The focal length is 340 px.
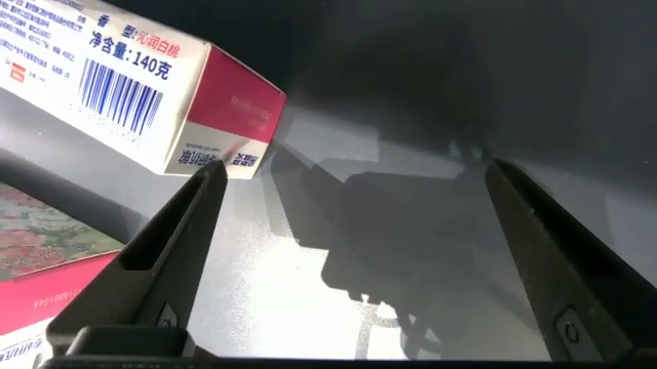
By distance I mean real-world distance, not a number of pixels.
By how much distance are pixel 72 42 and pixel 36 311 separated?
0.111 m

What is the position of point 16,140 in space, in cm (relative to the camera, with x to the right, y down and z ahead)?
(-18.9, -2.6, 20.7)

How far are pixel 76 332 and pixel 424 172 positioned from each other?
11.7 cm

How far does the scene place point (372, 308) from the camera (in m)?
0.152

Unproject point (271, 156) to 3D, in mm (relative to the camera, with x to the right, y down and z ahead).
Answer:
(-25, -12, 157)

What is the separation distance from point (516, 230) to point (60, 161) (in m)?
0.236

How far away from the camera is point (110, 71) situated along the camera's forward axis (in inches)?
4.36

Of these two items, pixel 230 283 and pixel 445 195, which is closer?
pixel 445 195

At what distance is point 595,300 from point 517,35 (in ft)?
0.329

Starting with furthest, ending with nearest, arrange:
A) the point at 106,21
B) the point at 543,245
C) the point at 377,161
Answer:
the point at 377,161 → the point at 106,21 → the point at 543,245

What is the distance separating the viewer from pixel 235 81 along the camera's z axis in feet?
0.385

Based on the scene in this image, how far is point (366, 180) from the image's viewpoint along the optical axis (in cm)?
14.4

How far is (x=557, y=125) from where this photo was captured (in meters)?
0.123

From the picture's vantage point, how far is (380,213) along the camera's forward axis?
144 millimetres

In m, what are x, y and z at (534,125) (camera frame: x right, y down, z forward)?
(0.078, -0.021, 0.125)

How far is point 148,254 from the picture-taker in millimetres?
84

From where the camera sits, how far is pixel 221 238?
0.167 metres

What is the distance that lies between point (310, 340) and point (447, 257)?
76mm

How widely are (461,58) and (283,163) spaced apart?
8.6 cm

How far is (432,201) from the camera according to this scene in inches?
5.36

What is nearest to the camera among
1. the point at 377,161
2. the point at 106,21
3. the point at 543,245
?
the point at 543,245

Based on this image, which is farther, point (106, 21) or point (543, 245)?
point (106, 21)

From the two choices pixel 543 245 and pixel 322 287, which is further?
pixel 322 287
